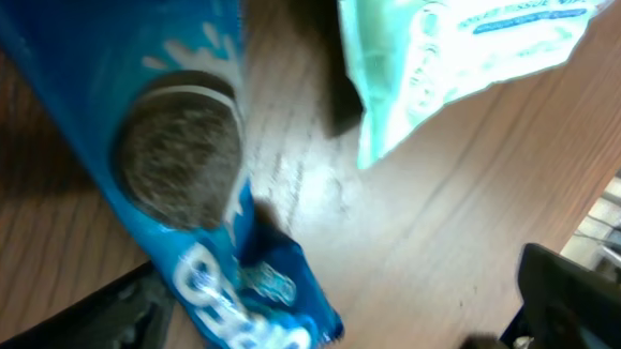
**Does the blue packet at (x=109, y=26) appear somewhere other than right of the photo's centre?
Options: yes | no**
yes

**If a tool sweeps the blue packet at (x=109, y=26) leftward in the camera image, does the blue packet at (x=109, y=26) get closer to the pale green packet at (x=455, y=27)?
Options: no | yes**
no

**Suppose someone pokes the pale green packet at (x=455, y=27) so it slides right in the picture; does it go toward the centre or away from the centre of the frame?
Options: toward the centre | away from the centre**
away from the centre

